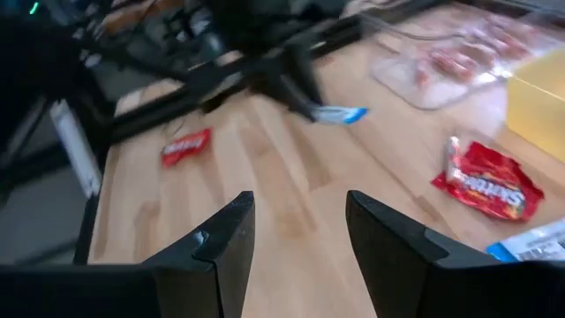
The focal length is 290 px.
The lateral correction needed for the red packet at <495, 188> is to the right.
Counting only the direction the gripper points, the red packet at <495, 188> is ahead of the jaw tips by 5.8 inches.
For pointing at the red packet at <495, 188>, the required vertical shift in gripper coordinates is down.
